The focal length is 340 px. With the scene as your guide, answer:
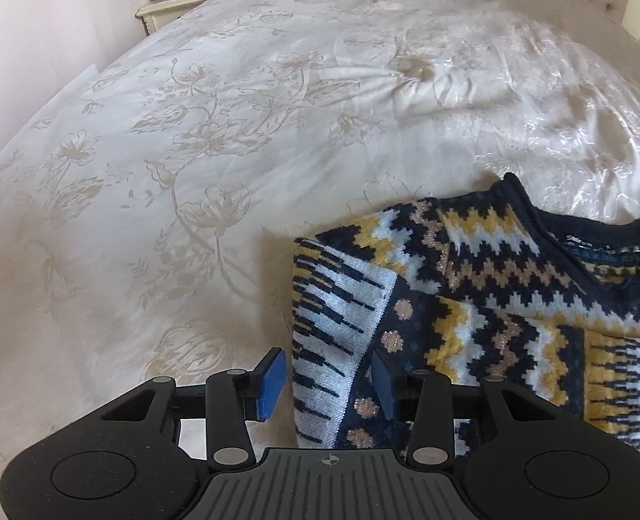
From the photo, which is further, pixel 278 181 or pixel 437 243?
pixel 278 181

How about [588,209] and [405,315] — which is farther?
[588,209]

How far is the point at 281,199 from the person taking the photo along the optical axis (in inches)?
9.00

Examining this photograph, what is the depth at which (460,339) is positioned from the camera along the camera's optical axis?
0.559 feet

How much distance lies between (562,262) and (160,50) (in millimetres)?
561

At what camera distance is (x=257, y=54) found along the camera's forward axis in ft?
1.205

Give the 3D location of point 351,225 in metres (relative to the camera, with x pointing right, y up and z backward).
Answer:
(0.020, 0.021, -0.208)

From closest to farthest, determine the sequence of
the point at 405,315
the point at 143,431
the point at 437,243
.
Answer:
1. the point at 143,431
2. the point at 405,315
3. the point at 437,243

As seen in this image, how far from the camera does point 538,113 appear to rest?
11.99 inches

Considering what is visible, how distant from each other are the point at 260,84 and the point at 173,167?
0.466ft

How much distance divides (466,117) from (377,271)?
20.3 centimetres

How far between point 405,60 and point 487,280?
1.004 feet

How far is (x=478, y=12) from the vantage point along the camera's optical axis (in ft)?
1.744

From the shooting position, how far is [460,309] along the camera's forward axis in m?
0.176

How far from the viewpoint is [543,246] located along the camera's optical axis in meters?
0.202

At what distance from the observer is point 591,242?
206 millimetres

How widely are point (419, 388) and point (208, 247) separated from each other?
0.523 ft

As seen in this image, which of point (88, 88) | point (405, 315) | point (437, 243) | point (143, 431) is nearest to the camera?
point (143, 431)

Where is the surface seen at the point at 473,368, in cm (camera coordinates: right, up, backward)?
(8.3, -5.8, -16.2)

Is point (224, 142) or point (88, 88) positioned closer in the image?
point (224, 142)

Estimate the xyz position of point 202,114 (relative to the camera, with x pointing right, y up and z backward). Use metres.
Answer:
(-0.115, 0.144, -0.295)

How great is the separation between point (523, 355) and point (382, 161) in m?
0.168

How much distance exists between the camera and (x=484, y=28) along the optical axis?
0.467 m
